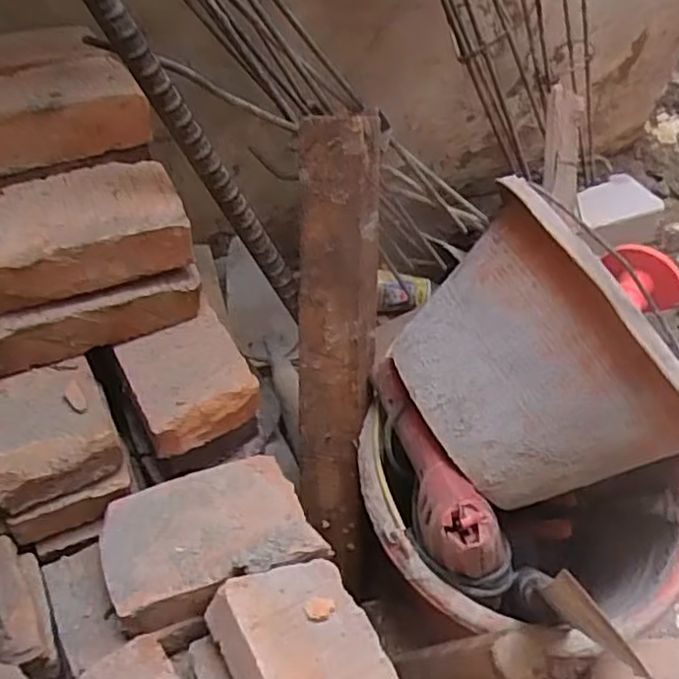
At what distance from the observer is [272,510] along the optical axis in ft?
1.70

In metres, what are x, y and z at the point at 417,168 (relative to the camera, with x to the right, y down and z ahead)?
(0.083, -0.181, 0.735)

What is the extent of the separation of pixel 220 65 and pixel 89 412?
42.9 centimetres

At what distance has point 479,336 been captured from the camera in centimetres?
49.3

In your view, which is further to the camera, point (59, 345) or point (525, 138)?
point (525, 138)

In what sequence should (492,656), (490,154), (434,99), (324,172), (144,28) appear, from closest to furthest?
(492,656)
(324,172)
(144,28)
(434,99)
(490,154)

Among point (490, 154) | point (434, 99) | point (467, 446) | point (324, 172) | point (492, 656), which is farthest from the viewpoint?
point (490, 154)

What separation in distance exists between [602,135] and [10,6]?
3.154 ft

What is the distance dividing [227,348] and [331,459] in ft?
0.46

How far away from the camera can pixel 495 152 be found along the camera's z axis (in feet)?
3.57

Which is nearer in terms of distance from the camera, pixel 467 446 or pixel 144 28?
pixel 467 446

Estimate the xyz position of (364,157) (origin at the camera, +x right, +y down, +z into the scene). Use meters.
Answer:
(0.019, -0.140, 0.535)

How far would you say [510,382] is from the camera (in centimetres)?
47.7

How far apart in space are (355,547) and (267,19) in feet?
1.53

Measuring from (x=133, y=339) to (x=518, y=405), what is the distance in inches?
11.96

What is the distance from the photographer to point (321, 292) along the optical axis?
574mm

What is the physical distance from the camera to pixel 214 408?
1.752 ft

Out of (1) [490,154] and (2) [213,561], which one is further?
(1) [490,154]

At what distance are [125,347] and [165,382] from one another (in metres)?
0.05

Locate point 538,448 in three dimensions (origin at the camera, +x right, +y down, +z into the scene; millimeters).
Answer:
(138, 75, 480)

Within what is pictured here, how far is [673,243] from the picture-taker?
3.698 feet

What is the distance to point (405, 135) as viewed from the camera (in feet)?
3.20

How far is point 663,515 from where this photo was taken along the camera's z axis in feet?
1.88
